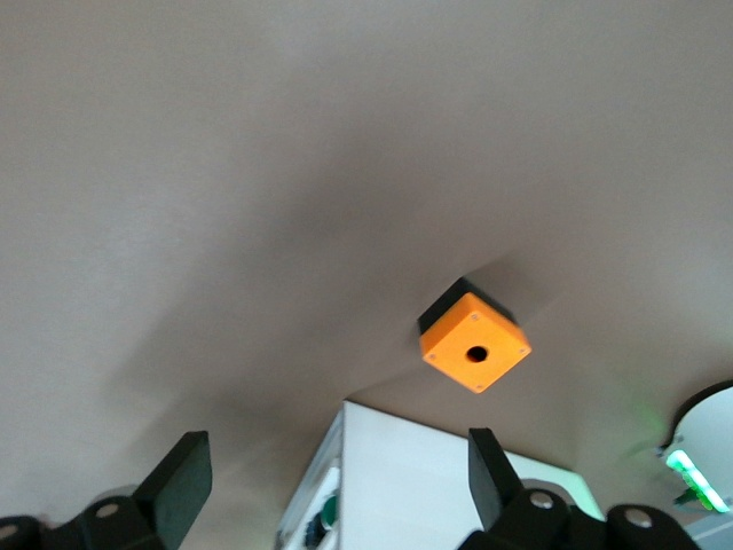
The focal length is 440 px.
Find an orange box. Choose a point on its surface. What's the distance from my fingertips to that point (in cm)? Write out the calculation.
Where the fingertips would meet: pixel (339, 438), depth ≈ 16.4 cm
Orange box: pixel (472, 340), depth ≈ 41.5 cm
Ahead = object depth − fingertip depth = 41.5 − 16.4 = 25.1 cm
Right of the fingertips ≈ 10.7 cm
Down from the fingertips ≈ 0.0 cm
Total distance = √(ahead² + right² + down²) = √(25.1² + 10.7² + 0.0²) = 27.3 cm
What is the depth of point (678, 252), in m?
0.44
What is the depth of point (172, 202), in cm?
40.9
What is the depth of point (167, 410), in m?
0.55
